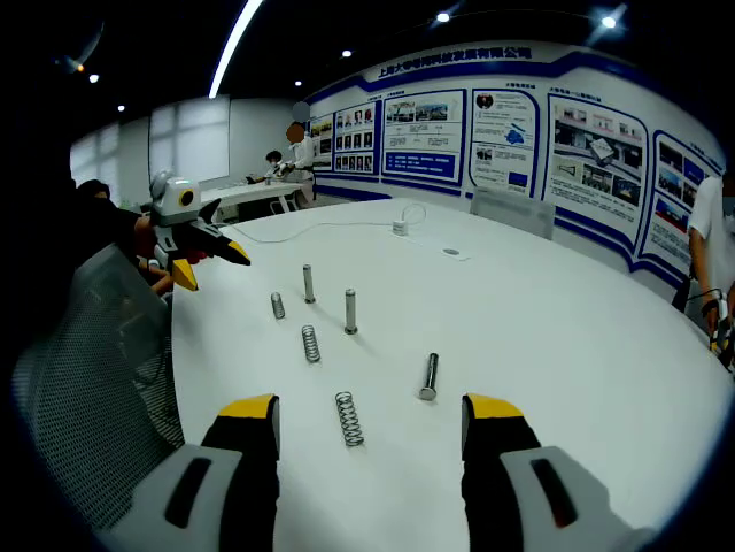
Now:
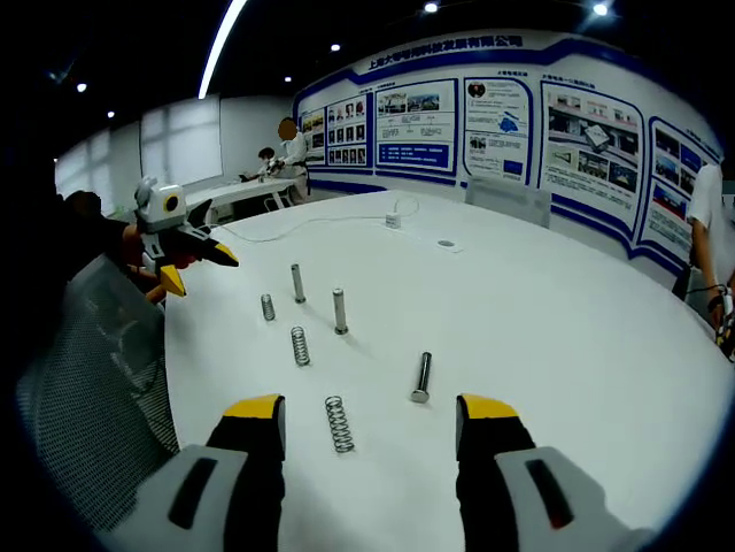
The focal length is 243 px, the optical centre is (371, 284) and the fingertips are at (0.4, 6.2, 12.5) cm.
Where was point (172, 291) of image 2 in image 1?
[183, 285]
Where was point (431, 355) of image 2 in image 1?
[437, 355]
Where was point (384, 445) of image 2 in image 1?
[391, 442]
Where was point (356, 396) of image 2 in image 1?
[364, 392]
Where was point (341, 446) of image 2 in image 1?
[351, 440]
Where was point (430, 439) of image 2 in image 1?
[436, 438]
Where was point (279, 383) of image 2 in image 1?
[286, 380]
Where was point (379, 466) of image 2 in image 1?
[386, 462]
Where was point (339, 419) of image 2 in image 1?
[349, 413]
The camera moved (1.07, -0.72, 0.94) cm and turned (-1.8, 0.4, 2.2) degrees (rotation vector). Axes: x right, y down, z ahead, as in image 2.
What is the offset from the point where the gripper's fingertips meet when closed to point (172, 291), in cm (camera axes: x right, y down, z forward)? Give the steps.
In image 1: (183, 285)
Lens distortion: too large to triangulate
Depth by eye ≈ 21.6 cm
Right of the camera ≈ -23.6 cm
Down from the camera ≈ 0.9 cm
Offset = (right, down, depth) - fingertips = (-23.6, 0.9, 21.6) - (0.4, 6.2, 12.5) = (-24.0, -5.3, 9.1) cm
Between the fingers? no
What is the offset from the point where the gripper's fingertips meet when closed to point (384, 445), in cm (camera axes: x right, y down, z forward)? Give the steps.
In image 1: (391, 442)
Lens distortion: too large to triangulate
Depth by eye ≈ 16.8 cm
Right of the camera ≈ 1.0 cm
Down from the camera ≈ 13.3 cm
Offset = (right, down, depth) - fingertips = (1.0, 13.3, 16.8) - (0.4, 6.2, 12.5) = (0.6, 7.1, 4.3) cm
Between the fingers? no
